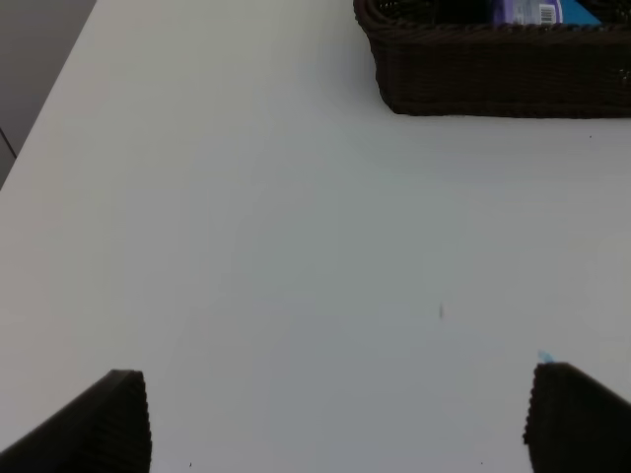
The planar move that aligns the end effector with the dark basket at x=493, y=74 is 13.6 cm right and 0.9 cm up.
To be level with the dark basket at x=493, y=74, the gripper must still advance 38.6 cm.
